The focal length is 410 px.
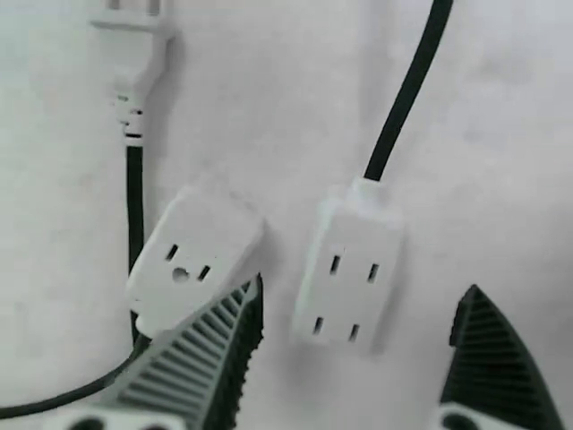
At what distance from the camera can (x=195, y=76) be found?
12.1 cm

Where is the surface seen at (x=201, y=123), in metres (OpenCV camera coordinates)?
(-0.023, -0.027, 0.125)

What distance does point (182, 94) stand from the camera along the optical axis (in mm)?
123

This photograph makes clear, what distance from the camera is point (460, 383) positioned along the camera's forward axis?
8.9cm

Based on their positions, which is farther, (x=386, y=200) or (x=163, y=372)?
(x=386, y=200)

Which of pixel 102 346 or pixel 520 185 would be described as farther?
pixel 102 346

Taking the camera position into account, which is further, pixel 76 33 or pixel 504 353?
pixel 76 33

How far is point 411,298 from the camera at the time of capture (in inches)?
5.62

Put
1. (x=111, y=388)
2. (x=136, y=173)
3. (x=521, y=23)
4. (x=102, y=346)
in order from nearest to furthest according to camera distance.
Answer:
(x=111, y=388) → (x=521, y=23) → (x=136, y=173) → (x=102, y=346)

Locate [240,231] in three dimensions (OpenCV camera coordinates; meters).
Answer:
(-0.011, 0.007, 0.124)

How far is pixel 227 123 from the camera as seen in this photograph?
12.5cm

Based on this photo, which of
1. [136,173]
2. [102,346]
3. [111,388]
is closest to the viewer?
[111,388]

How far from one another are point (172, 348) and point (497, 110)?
110mm

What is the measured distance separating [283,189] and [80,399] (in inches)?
4.91

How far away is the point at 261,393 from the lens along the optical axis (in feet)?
0.532

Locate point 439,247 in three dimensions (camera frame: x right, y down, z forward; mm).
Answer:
(54, 13, 135)

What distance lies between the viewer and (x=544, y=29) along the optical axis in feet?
0.362

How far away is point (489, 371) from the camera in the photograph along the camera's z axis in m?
0.090

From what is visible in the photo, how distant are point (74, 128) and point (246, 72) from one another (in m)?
0.057

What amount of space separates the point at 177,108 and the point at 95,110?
26 millimetres

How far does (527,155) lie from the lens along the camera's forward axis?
123 millimetres

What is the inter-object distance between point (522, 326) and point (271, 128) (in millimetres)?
112

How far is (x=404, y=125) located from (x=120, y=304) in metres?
0.117
